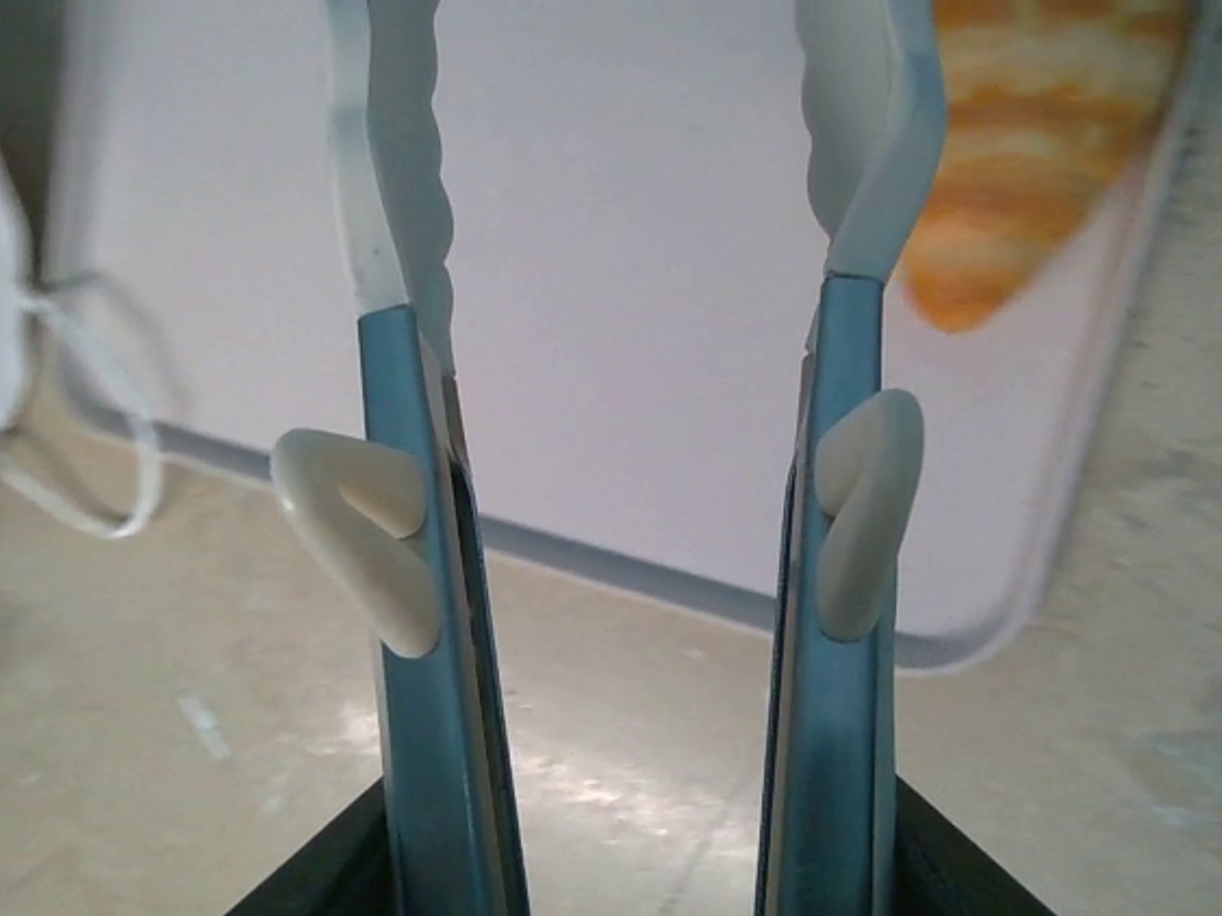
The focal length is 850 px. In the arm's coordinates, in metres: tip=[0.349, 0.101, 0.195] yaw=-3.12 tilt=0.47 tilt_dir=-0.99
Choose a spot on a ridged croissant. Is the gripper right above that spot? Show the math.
Ridged croissant: pixel (1060, 85)
Going straight down, the gripper lands at: (636, 805)
Offset right in the picture ≈ 0.068 m
Offset up in the picture ≈ 0.124 m
Picture right, in the arm's axes = (cos(yaw), sin(yaw)) = (cos(-3.12), sin(-3.12)) = (-1.000, -0.022)
Picture up, in the arm's axes = (-sin(yaw), cos(yaw)) = (0.022, -1.000)
Move = offset right × picture right + offset up × picture up = 0.068 × (-1.000, -0.022) + 0.124 × (0.022, -1.000) = (-0.065, -0.125) m
New position = tip + move = (0.349, 0.101) + (-0.065, -0.125) = (0.284, -0.024) m
Length of the move = √((-0.065)² + (-0.125)²) = 0.141 m
Lined up (within 0.02 m)? 0.141 ≥ 0.02, so no
